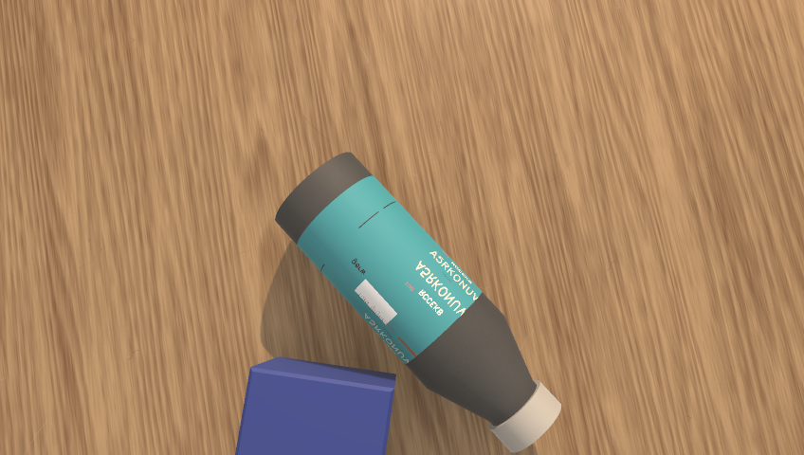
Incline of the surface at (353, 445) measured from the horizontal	0°
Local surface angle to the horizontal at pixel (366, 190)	41°
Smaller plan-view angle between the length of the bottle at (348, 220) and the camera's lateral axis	47°
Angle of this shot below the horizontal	82°
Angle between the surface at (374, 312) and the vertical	41°
